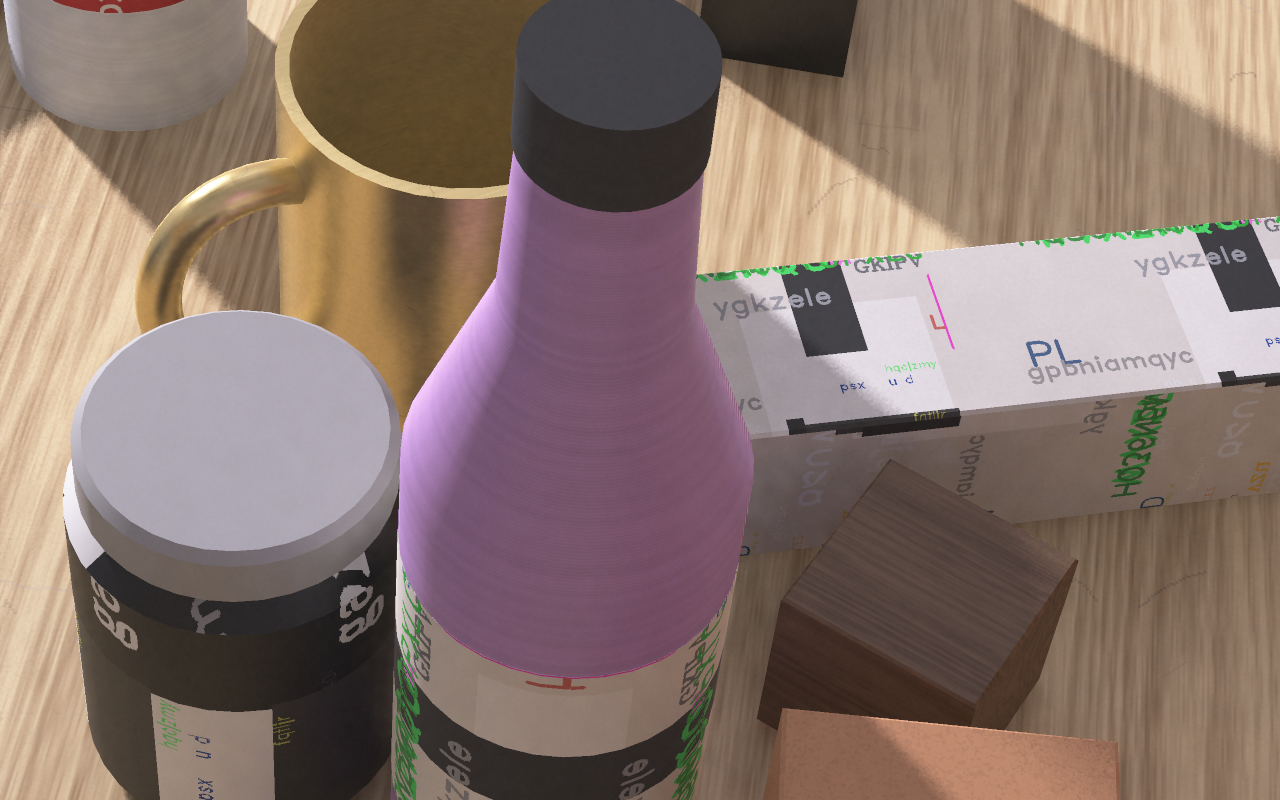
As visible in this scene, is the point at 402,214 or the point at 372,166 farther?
the point at 372,166

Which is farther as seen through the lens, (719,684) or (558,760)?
(719,684)

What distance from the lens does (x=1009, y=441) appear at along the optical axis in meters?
0.639

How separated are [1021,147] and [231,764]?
0.283 metres

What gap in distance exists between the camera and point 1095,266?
658 mm

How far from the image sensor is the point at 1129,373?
0.638m

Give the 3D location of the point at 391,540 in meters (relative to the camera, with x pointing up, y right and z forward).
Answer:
(-0.027, -0.047, 0.551)

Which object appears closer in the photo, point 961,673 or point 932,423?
point 961,673

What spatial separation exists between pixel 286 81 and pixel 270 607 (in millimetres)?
125

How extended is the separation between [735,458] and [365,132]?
0.705 feet

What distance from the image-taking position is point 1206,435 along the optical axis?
653 mm

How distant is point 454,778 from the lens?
0.526m

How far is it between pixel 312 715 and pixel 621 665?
0.097 meters

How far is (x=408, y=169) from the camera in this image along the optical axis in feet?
2.249

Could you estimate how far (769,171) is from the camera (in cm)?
73.0

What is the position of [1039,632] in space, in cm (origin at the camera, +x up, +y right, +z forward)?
(-4.8, 8.3, 60.4)

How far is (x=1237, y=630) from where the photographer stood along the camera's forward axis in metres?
0.651
